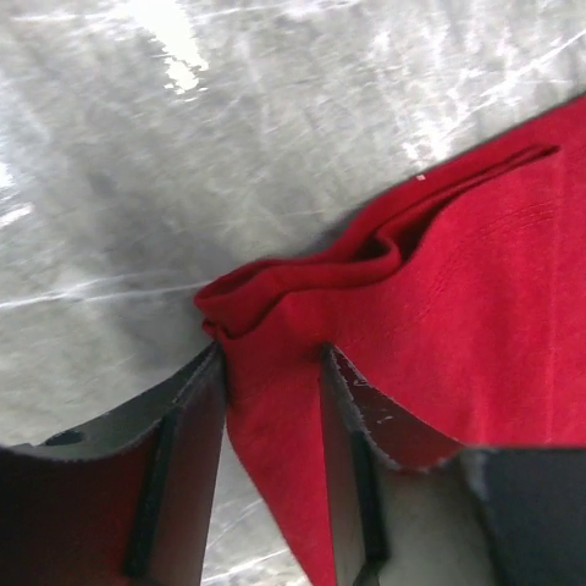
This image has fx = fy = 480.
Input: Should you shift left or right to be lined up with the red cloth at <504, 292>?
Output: right
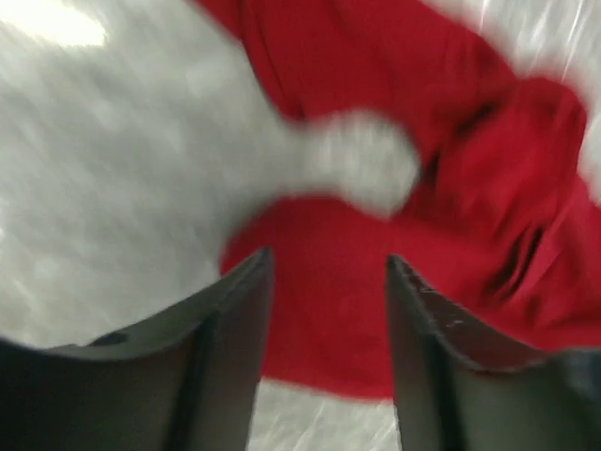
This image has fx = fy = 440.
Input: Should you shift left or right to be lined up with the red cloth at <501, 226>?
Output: right
